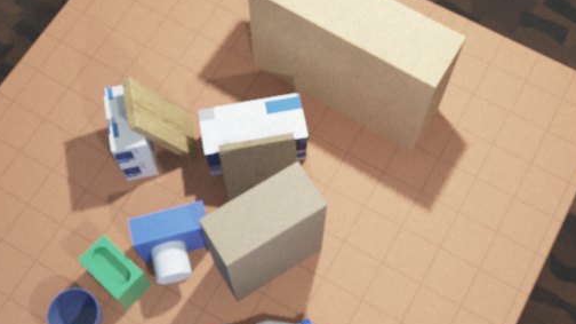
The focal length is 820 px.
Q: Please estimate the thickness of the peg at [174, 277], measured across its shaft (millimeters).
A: 42 millimetres.
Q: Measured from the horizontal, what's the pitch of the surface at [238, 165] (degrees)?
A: 64 deg.
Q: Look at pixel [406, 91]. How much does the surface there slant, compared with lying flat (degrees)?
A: 90 deg.
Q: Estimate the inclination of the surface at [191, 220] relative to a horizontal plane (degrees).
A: 0 deg.
